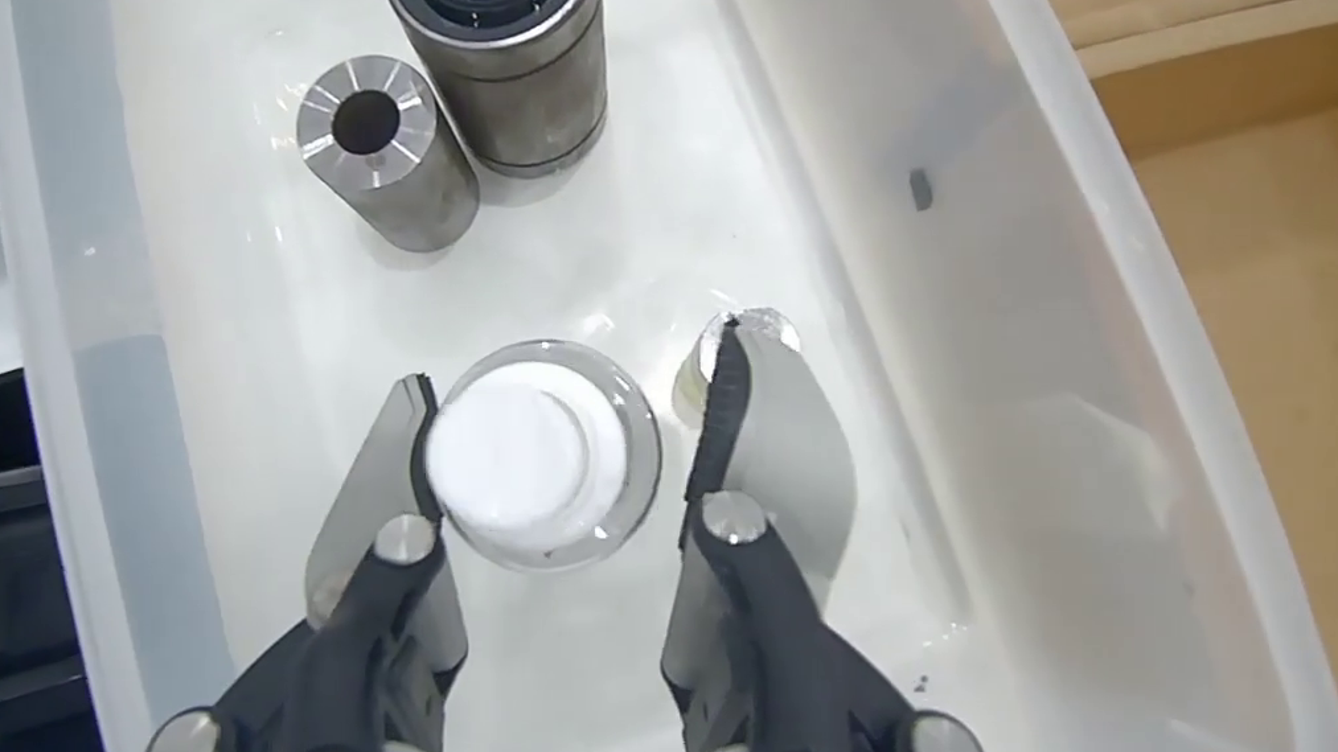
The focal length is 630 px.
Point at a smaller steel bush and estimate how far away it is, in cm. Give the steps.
Position in the image: (385, 156)
Edges: (346, 203), (438, 104)
Size in pixels = √((438 − 346)² + (203 − 104)²) = 135 px
Real size ≈ 3.6 cm
Depth = focal length × real size ÷ size in pixels = 630 × 3.6 ÷ 135 = 16.8 cm
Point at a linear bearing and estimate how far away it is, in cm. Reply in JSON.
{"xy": [504, 25], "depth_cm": 14.8}
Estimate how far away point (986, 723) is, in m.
0.18
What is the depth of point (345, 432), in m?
0.20
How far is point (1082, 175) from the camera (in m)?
0.11
